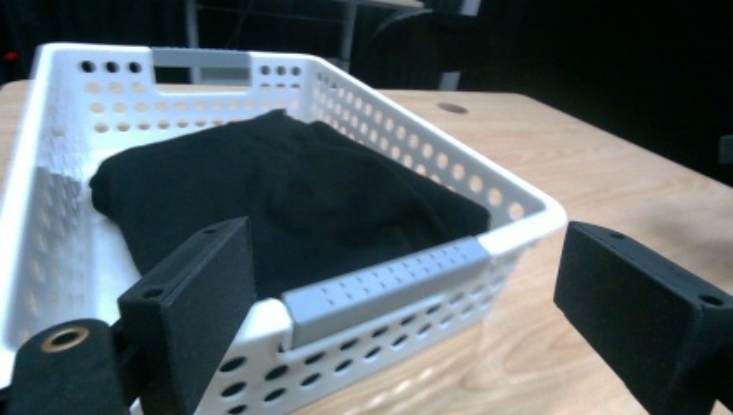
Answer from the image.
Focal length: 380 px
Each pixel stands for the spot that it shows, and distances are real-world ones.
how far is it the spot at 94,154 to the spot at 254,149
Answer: 14.0 centimetres.
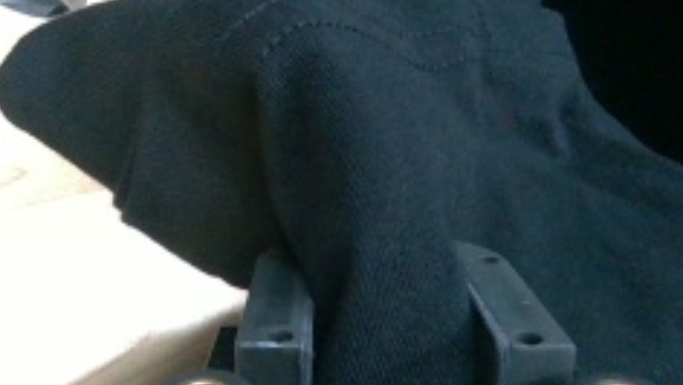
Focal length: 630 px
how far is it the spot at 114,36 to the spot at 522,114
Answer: 11.2 centimetres.
